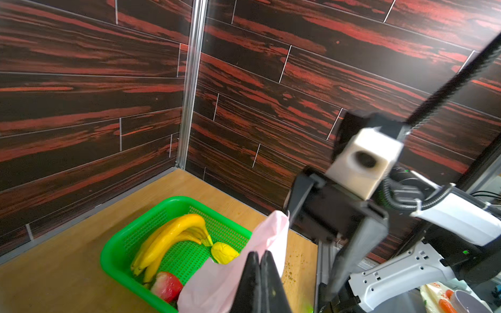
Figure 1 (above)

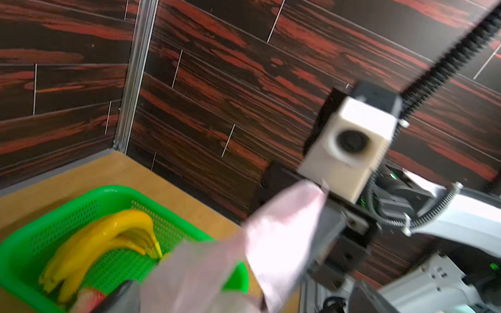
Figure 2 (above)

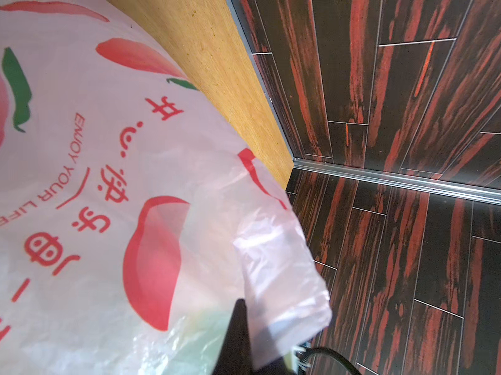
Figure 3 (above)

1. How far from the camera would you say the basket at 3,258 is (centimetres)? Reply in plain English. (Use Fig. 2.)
Roughly 32.3 cm.
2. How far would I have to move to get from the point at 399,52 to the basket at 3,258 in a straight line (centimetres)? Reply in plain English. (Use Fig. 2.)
Straight line: 80.6 cm.
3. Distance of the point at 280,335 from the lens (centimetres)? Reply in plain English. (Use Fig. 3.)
Looks like 8.6 cm.
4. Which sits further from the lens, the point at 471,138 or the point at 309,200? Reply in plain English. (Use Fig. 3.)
The point at 309,200 is the more distant one.
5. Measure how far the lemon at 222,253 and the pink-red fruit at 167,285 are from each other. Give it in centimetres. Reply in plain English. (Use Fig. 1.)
Best guess: 15.6 cm.
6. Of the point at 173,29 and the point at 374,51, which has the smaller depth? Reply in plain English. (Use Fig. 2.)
That would be the point at 374,51.
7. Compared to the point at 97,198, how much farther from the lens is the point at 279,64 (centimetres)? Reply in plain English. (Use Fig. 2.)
It's 13.5 cm deeper.
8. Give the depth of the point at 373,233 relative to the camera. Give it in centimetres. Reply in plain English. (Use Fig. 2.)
About 18.7 cm.
